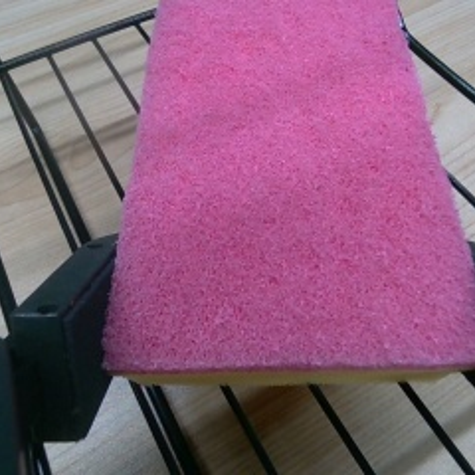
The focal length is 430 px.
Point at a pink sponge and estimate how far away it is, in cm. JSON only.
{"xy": [295, 280], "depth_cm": 7.1}
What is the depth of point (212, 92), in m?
0.092
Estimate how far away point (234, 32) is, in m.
0.102
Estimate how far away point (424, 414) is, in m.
0.127
